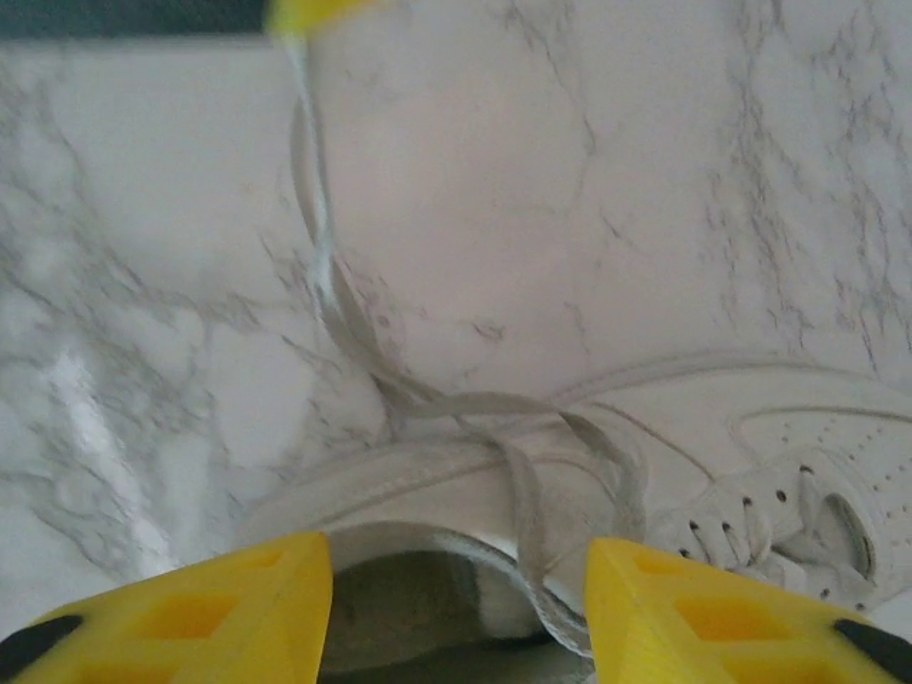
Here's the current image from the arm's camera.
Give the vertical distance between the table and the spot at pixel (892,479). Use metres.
Approx. 0.058 metres.
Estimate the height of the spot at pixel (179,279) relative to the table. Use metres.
Approx. 0.000 metres.
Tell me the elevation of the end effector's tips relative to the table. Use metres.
Approx. 0.139 metres.
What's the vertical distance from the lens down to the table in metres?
Approx. 0.233 metres.
